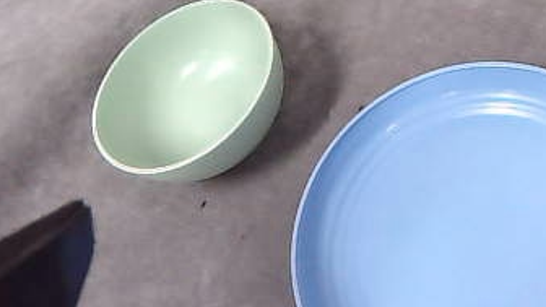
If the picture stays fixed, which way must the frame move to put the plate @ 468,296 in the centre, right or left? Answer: right
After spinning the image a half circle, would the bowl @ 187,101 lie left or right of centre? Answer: right
